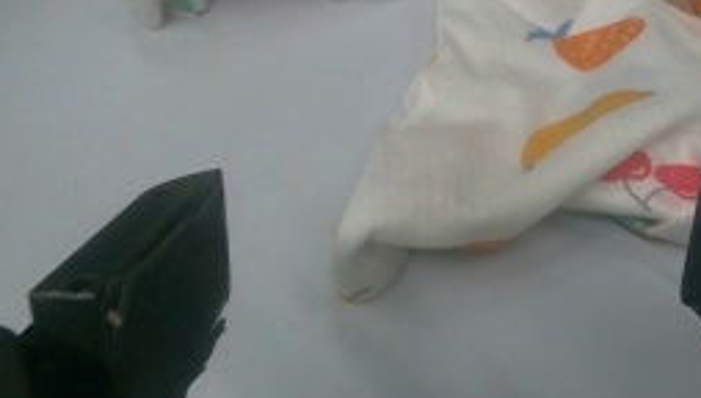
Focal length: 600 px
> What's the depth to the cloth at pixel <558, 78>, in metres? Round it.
0.20m.
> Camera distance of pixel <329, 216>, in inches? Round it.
8in.
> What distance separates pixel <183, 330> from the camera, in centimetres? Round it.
8cm.
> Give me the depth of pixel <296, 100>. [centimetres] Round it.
23cm.
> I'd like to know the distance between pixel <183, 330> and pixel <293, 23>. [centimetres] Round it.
20cm.
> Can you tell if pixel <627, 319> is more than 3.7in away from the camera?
Yes.
